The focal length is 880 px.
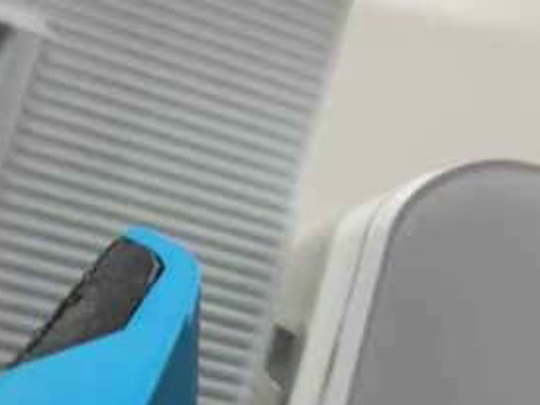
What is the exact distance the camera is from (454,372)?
0.919 ft

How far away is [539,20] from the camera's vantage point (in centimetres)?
46.2

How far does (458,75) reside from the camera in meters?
0.451

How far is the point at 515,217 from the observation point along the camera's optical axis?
0.293 metres

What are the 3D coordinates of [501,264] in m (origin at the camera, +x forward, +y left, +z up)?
(0.290, -0.076, -0.020)

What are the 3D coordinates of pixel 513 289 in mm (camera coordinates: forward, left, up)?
(290, -79, -28)

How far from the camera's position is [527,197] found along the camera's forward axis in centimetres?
29.5

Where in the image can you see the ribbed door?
(134,56)

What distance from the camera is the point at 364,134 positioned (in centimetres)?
43.7

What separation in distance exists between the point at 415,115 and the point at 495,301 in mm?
174

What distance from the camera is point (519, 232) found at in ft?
0.960

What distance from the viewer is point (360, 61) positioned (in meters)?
0.443
